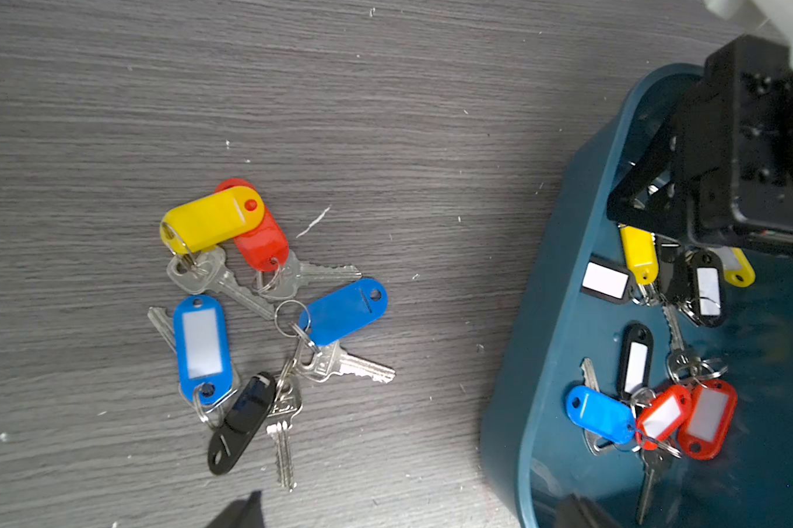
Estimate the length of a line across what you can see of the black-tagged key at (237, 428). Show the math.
Real span ≈ 5.1 cm
Edges: (210, 470), (272, 376)
Apparent span = √((272 − 210)² + (470 − 376)²) = 113 px
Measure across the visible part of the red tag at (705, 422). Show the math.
Real span ≈ 4.8 cm
Edges: (694, 458), (720, 380)
Apparent span = √((720 − 694)² + (458 − 380)²) = 82 px
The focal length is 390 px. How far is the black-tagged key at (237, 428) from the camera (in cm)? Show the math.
Depth = focal length × real span / apparent span = 390 × 5.1 / 113 = 17.6 cm
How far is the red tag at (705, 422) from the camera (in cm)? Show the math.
Depth = focal length × real span / apparent span = 390 × 4.8 / 82 = 22.8 cm
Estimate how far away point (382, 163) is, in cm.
22.3
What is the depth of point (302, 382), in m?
0.20
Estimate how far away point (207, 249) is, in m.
0.19
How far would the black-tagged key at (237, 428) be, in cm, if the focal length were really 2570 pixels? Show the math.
Depth = focal length × real span / apparent span = 2570 × 5.1 / 113 = 116.0 cm
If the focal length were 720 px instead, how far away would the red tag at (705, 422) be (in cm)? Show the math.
Depth = focal length × real span / apparent span = 720 × 4.8 / 82 = 42.1 cm
